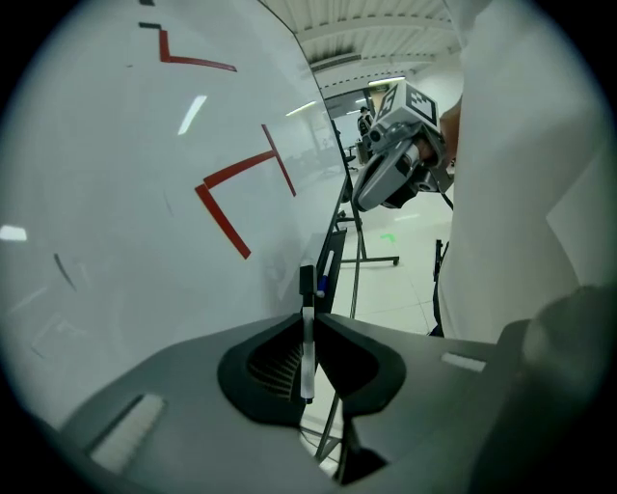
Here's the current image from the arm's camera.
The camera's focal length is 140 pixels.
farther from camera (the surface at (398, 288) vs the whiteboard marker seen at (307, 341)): surface at (398, 288)
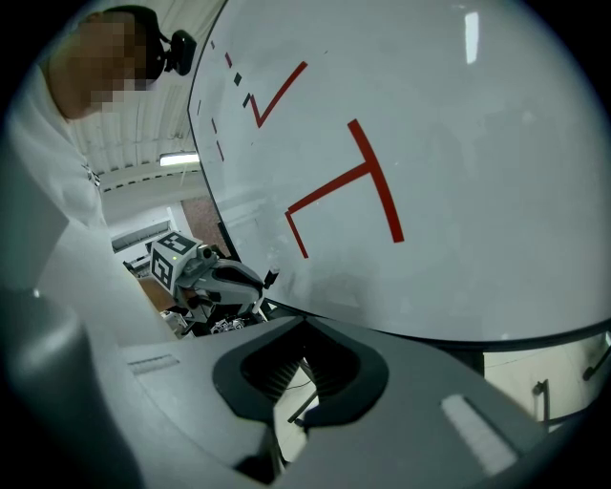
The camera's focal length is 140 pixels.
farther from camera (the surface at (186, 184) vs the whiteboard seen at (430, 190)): surface at (186, 184)
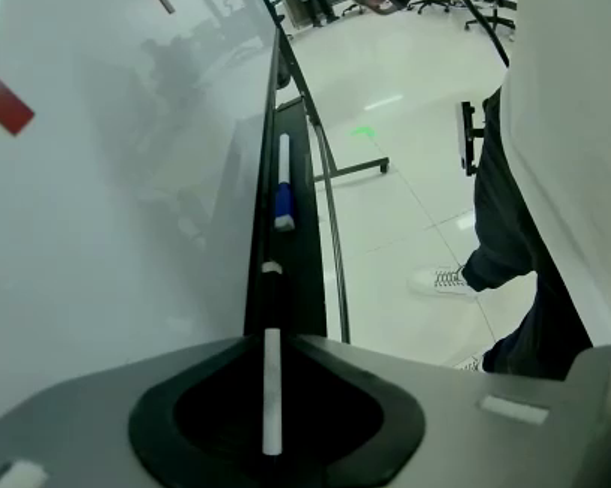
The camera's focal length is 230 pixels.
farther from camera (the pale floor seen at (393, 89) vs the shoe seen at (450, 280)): pale floor
